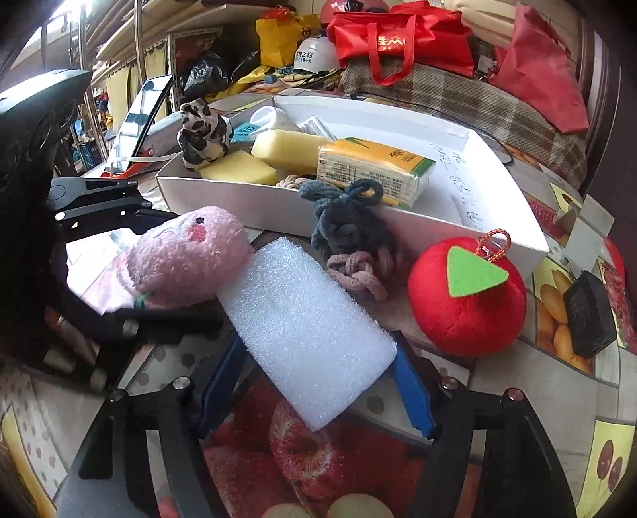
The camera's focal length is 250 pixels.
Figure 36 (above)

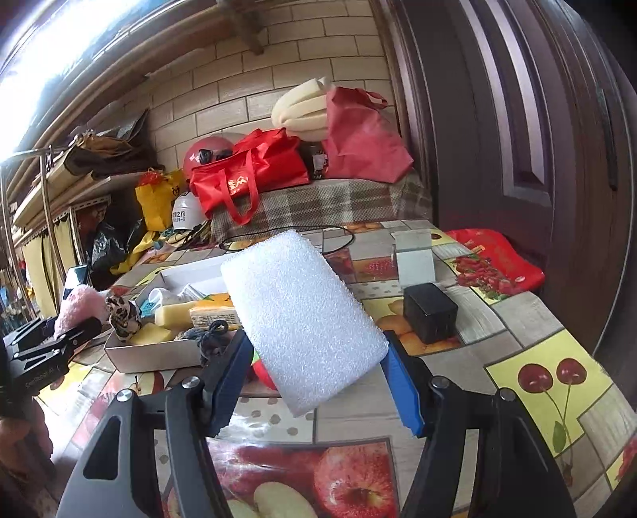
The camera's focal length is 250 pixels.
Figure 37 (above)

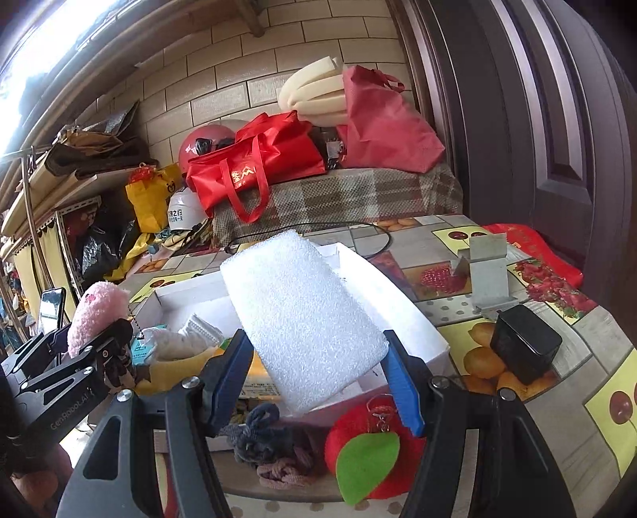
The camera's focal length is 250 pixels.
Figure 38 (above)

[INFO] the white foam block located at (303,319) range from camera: 11cm
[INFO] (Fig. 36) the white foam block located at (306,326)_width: 5cm
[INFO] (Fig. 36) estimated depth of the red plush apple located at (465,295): 8cm
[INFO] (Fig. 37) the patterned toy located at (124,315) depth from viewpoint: 23cm
